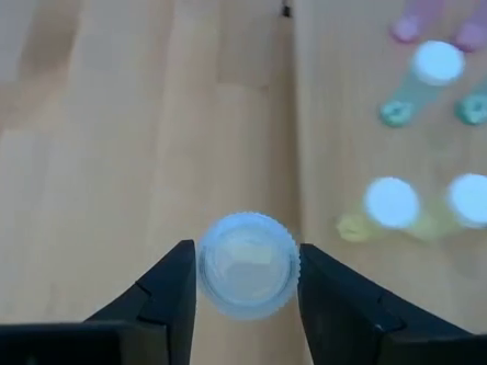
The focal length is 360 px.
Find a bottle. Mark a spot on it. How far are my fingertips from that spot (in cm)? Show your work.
Where the fingertips would meet: pixel (253, 262), depth ≈ 11.0 cm
Bottle: pixel (438, 59), depth ≈ 20.6 cm
Forward = object depth - fingertip depth = 20.6 - 11.0 = 9.6 cm
Right of the fingertips ≈ 11.7 cm
Down from the fingertips ≈ -10.1 cm
Straight-line distance = √(forward² + right² + down²) = √(9.6² + 11.7² + (-10.1)²) = 18.2 cm
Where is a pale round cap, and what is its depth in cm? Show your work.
Position in the image: (391, 201)
Opposite edges: (364, 203), (419, 203)
Span in the image = 419 - 364 = 55 px
Actual span ≈ 2.8 cm
Distance = focal length · actual span / span in the image = 360 · 2.8 / 55 = 18.3 cm
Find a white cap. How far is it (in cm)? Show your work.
Position in the image: (247, 248)
Opposite edges: (248, 213), (248, 319)
Span in the image = 319 - 213 = 106 px
Actual span ≈ 3.0 cm
Distance = focal length · actual span / span in the image = 360 · 3.0 / 106 = 10.2 cm
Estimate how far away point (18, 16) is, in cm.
35.2
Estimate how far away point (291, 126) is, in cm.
31.3
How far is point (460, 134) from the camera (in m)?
0.260
